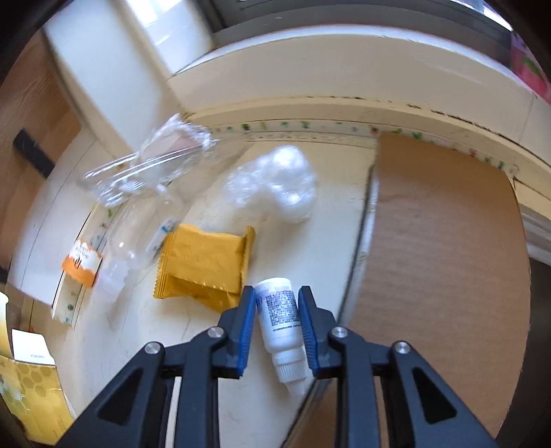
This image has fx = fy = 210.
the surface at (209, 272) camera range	14.4 cm
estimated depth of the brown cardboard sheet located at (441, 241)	11.4 cm
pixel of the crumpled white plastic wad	(282, 183)
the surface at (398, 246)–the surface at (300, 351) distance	9.0 cm
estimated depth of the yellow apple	Not in this picture
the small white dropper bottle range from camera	10.7 cm
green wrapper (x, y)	Not in the image
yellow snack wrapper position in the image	(207, 262)
